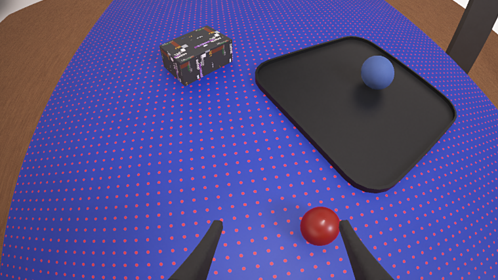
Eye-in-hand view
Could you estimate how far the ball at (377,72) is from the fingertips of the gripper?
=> ~293 mm
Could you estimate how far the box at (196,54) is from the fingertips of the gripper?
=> ~292 mm
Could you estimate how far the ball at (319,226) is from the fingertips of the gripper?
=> ~62 mm
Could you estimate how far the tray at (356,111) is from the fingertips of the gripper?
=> ~247 mm
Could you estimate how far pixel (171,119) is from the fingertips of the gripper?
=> ~237 mm
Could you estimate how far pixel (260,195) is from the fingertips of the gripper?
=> ~106 mm
